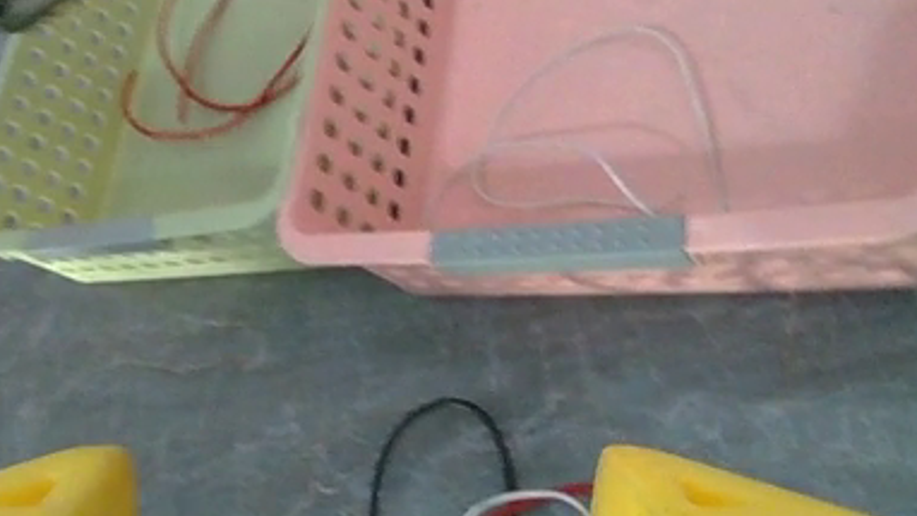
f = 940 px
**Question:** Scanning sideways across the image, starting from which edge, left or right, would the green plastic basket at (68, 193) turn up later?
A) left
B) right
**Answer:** B

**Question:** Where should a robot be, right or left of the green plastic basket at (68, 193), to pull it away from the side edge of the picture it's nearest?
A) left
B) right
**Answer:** B

